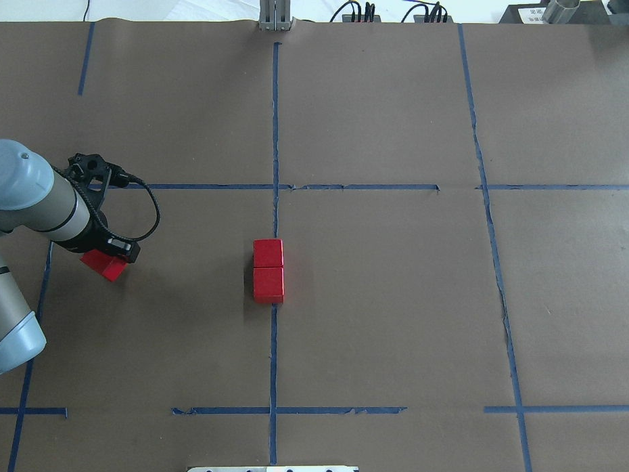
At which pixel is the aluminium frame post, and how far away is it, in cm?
(273, 15), 99.2 cm
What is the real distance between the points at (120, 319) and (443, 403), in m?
0.552
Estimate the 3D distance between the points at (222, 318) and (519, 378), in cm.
50.2
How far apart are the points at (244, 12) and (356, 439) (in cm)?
101.7
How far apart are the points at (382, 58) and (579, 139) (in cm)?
42.7
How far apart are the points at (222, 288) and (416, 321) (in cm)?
34.0
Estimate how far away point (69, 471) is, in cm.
71.9
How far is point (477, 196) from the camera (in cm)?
89.5
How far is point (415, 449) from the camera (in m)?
0.737
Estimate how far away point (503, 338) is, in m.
0.798
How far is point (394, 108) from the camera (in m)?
0.970
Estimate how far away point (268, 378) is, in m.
0.774
